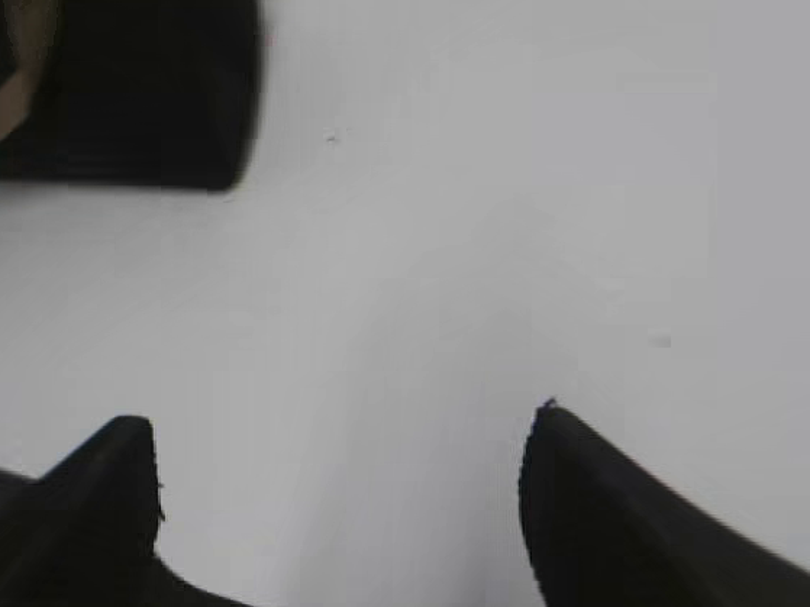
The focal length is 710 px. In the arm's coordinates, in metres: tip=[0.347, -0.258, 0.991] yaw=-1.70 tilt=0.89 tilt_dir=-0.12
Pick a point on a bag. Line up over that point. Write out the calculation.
Bag: at (131, 103)
Spot straight below the gripper: (338, 599)
Offset right in the picture ≈ -0.100 m
Offset up in the picture ≈ 0.223 m
Picture right, in the arm's axes = (cos(yaw), sin(yaw)) = (cos(-1.70), sin(-1.70)) = (-0.129, -0.992)
Picture up, in the arm's axes = (-sin(yaw), cos(yaw)) = (0.992, -0.129)
Move = offset right * picture right + offset up * picture up = -0.100 * (-0.129, -0.992) + 0.223 * (0.992, -0.129) = (0.234, 0.070) m
New position = tip + move = (0.347, -0.258) + (0.234, 0.070) = (0.581, -0.188) m
Distance to move = sqrt(0.234^2 + 0.070^2) = 0.244 m
Lined up before the move (within 0.02 m)? 0.244 >= 0.02, so no
